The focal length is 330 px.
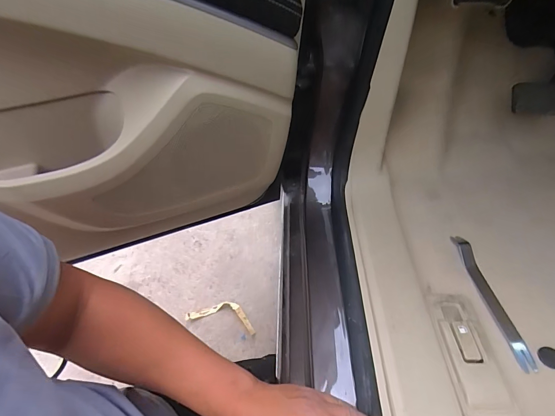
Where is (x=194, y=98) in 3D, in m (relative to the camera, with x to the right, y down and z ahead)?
(-0.088, -0.117, 0.351)

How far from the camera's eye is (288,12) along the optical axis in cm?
35.9

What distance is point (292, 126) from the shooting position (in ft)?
2.37

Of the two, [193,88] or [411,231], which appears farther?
[411,231]

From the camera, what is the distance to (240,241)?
3.516 ft

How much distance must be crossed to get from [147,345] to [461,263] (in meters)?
0.50

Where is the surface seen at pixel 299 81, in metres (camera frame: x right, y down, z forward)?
(0.042, -0.236, 0.614)

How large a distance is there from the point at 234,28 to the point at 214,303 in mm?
757

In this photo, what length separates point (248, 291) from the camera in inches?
37.82

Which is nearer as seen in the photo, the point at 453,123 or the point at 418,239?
the point at 418,239

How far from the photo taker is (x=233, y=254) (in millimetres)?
1038

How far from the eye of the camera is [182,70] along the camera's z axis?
0.34 metres

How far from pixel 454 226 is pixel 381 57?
337mm

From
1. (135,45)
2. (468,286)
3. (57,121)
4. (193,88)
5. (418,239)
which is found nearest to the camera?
(135,45)

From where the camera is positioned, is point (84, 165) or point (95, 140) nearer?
point (84, 165)

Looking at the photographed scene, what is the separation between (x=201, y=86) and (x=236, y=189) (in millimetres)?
181

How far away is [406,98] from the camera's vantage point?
0.64m

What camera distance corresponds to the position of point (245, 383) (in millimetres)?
386

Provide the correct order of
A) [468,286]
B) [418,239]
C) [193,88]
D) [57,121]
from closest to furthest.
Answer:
[193,88] → [57,121] → [468,286] → [418,239]

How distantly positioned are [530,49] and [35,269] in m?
0.97

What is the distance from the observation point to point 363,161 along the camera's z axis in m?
0.63

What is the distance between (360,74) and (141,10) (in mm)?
352

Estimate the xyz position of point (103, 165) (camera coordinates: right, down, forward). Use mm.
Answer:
(-191, -47, 362)
